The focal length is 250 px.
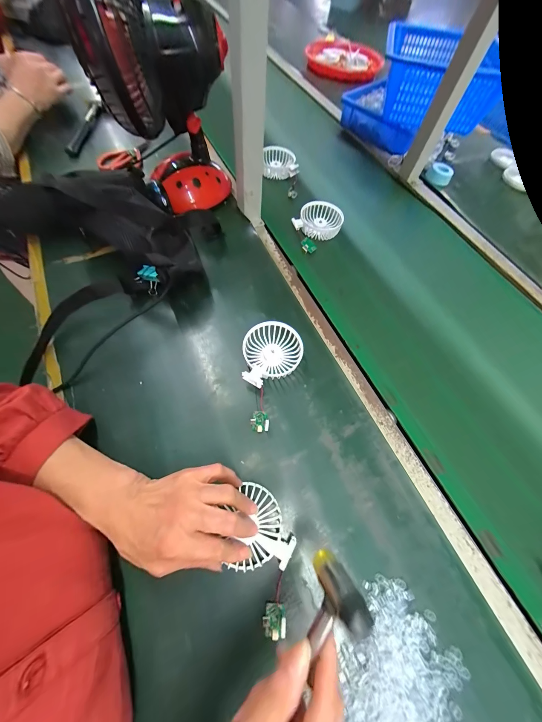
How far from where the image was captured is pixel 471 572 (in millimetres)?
301

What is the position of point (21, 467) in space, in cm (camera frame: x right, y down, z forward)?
(-25.2, 10.7, 25.5)

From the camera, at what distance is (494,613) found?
28.7 cm

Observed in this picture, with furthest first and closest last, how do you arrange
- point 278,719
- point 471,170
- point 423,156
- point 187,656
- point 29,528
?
point 471,170
point 423,156
point 187,656
point 29,528
point 278,719

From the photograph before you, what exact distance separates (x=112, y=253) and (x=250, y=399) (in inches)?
14.39

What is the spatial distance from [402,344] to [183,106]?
0.710 m

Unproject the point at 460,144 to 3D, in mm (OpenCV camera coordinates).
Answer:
(531, -609, 710)

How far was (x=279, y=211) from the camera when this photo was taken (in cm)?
59.4

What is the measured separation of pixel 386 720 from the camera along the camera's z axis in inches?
9.29

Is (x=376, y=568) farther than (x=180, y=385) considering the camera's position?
No

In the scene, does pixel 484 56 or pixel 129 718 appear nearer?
pixel 129 718

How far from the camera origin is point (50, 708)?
0.173 m

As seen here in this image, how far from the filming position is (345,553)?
0.993ft

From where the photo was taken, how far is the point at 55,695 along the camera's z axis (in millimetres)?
177

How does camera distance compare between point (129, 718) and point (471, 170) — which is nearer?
point (129, 718)

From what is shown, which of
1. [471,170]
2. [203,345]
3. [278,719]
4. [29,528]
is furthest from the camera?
[471,170]

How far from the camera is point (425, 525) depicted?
0.319 metres

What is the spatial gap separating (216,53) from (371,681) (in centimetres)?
80.1

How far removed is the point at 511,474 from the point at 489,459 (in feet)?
0.164

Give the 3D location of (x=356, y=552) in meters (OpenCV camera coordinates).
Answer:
(0.102, 0.230, 0.303)

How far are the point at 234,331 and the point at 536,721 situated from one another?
552 millimetres

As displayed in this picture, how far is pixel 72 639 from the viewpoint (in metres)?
0.199

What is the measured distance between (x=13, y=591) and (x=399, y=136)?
98.9cm
